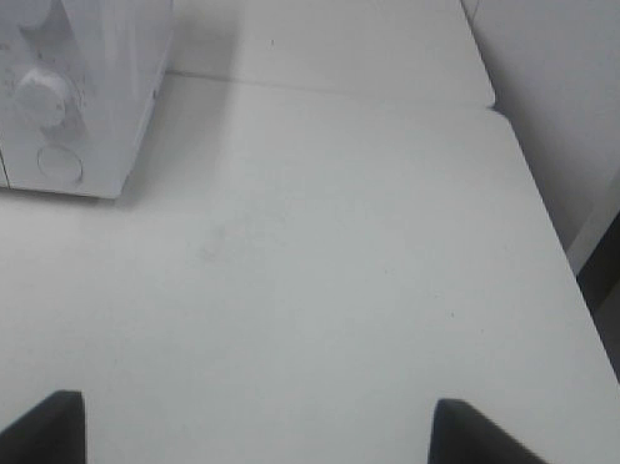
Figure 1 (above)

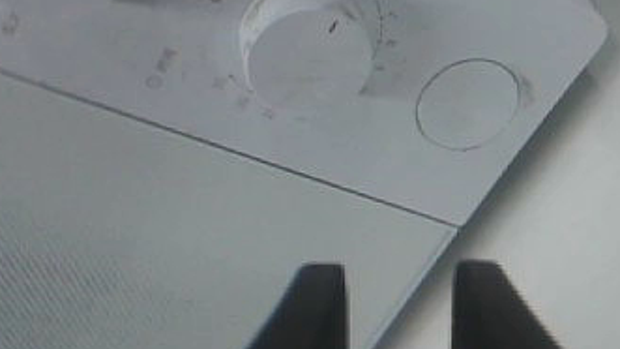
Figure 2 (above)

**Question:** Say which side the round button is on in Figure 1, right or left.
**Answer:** left

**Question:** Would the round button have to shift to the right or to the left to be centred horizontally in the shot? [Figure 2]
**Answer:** left

